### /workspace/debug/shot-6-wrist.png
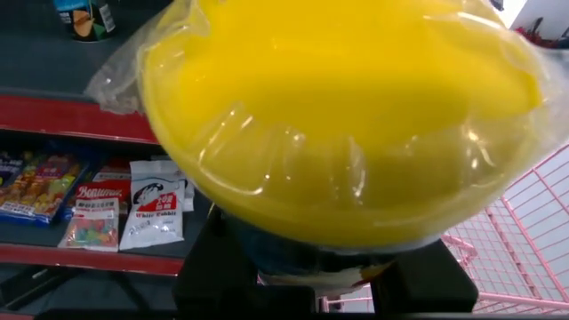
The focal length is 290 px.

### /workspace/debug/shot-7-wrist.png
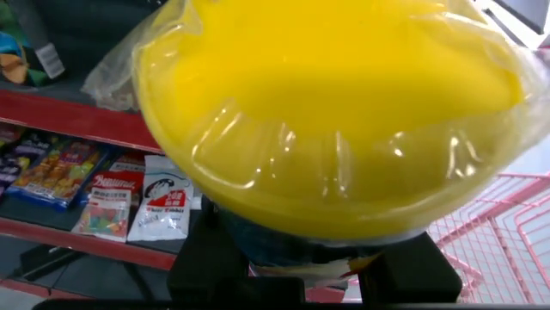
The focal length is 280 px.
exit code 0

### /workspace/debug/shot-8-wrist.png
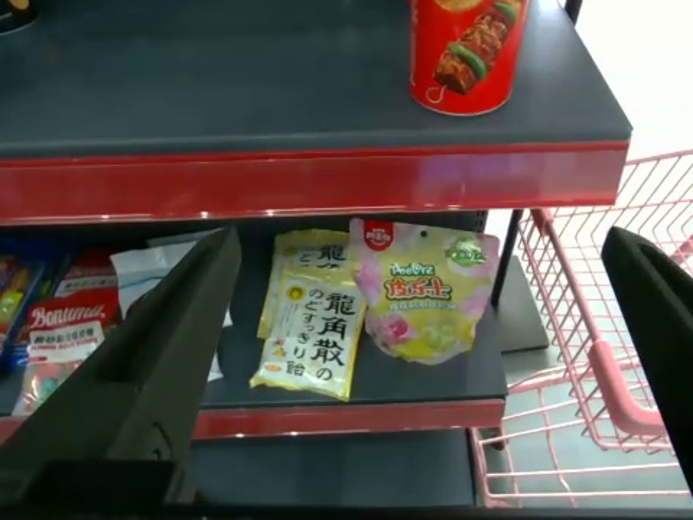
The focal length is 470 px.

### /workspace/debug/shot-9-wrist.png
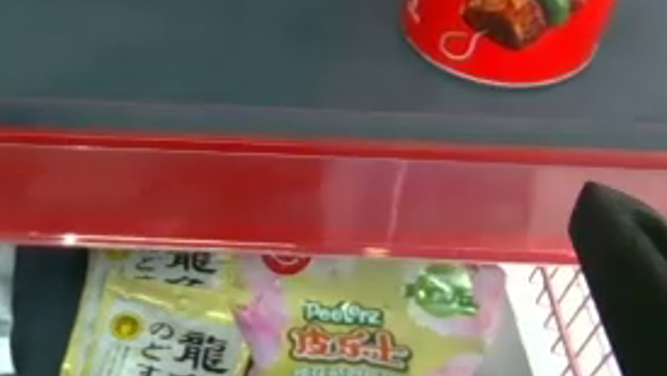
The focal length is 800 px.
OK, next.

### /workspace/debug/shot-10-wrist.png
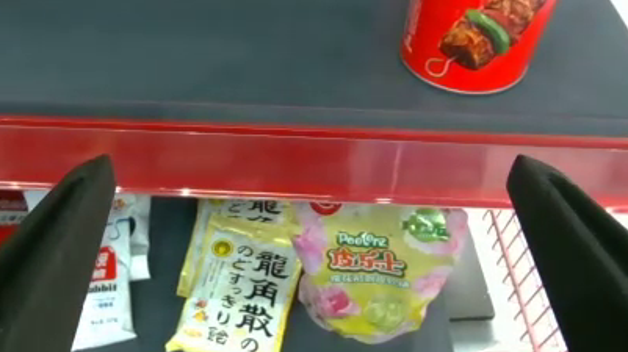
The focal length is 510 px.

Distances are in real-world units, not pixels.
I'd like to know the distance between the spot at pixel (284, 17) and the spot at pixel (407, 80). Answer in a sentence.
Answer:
I get 3.4 inches.
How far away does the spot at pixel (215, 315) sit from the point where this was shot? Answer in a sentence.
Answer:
The camera is 23.3 inches from the spot at pixel (215, 315).
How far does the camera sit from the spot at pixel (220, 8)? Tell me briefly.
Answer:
About 12.2 inches from the camera.
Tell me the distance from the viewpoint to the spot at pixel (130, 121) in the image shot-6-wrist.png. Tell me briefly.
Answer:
Roughly 13.2 inches from the viewpoint.
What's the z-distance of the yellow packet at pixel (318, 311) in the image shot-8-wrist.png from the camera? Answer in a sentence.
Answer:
Its depth is about 26.2 inches.
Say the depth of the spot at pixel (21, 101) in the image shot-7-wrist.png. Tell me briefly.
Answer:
13.2 inches.
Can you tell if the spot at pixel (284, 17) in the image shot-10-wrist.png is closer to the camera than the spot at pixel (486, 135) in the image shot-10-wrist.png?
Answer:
no
